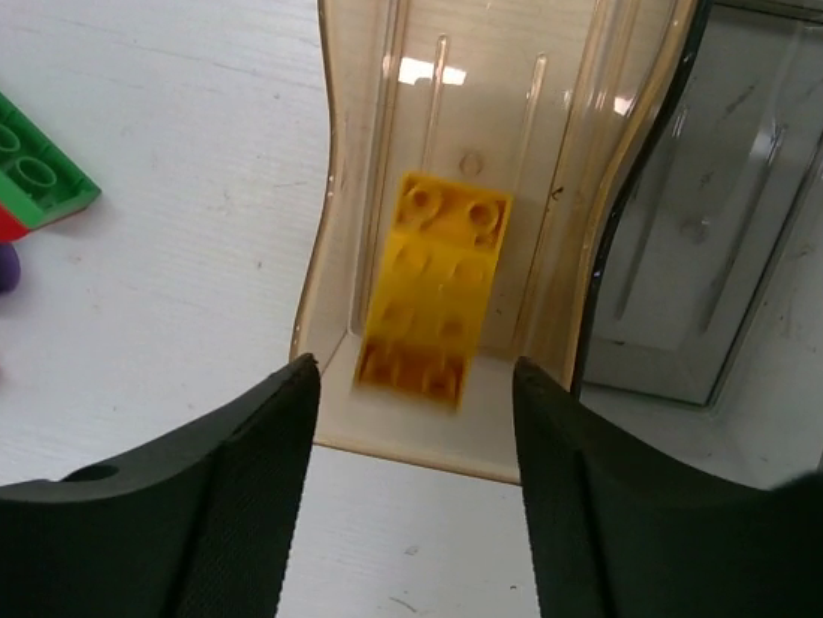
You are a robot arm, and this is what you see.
- To pan the camera from the yellow brick located at 443,244 toward the green brick located at 8,154, which way should it turn, left or right?
= left
- After rotating the image 360 degrees, does the green brick located at 8,154 appear to the left of the yellow brick located at 443,244?
= yes
